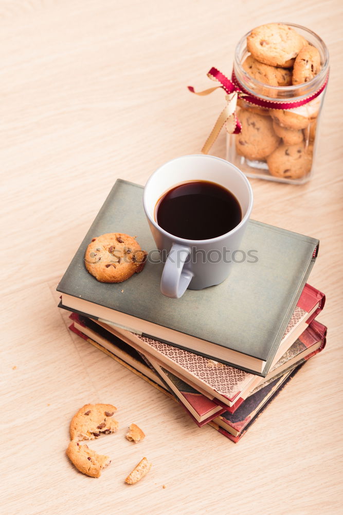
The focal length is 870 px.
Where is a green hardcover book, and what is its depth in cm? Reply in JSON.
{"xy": [197, 313], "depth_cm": 72.1}
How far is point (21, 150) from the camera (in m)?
0.907
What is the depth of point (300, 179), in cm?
86.4
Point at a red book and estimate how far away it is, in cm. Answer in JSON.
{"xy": [220, 372], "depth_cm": 72.2}
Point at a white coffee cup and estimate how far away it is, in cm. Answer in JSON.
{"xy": [188, 249], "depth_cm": 67.0}
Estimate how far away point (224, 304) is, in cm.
72.6
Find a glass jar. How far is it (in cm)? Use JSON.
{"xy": [278, 122], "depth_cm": 81.2}
